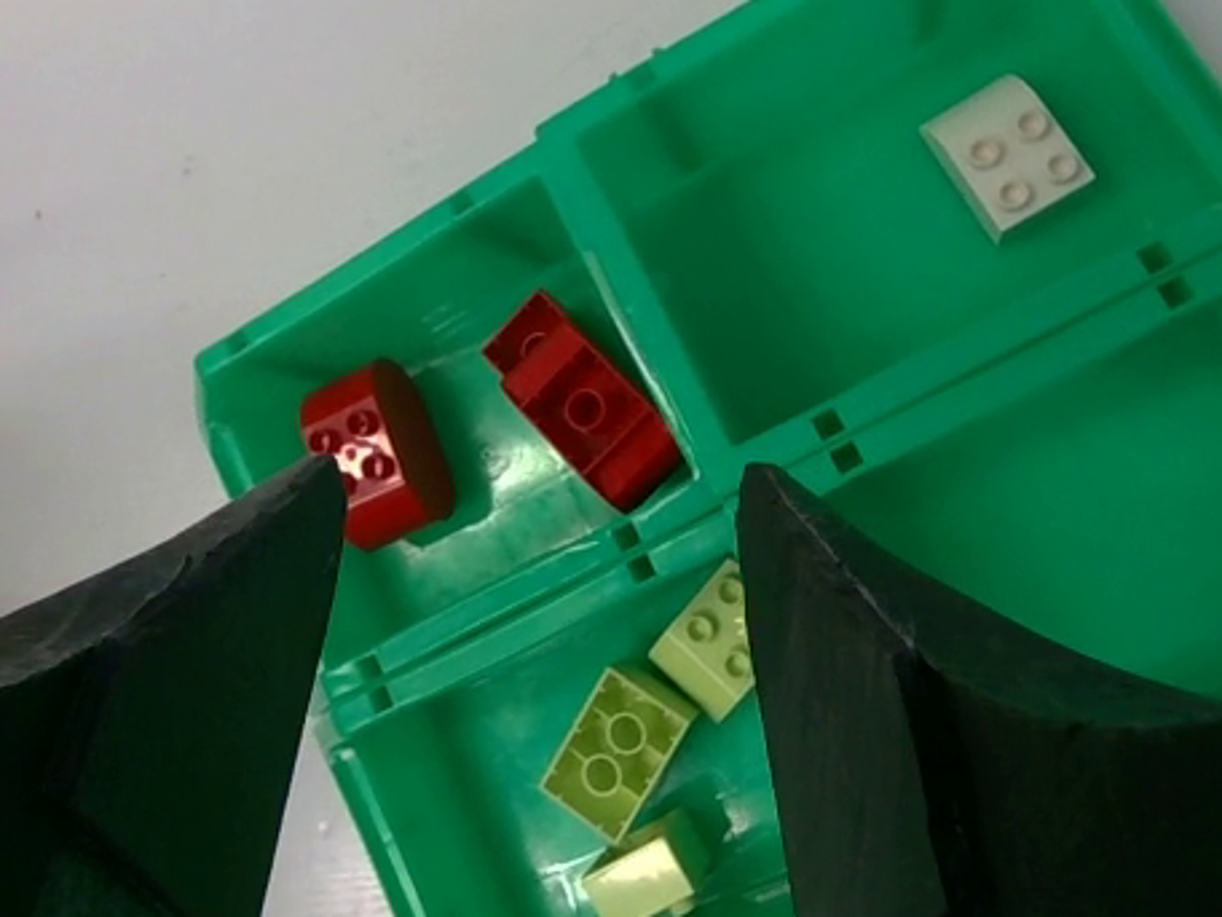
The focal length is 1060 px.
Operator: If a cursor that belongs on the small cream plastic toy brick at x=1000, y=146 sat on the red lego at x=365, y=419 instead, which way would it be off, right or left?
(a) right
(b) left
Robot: b
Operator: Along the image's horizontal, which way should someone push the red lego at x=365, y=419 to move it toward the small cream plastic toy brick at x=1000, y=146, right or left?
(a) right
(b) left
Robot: a
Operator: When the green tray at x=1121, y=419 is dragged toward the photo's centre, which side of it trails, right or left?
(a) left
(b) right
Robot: b
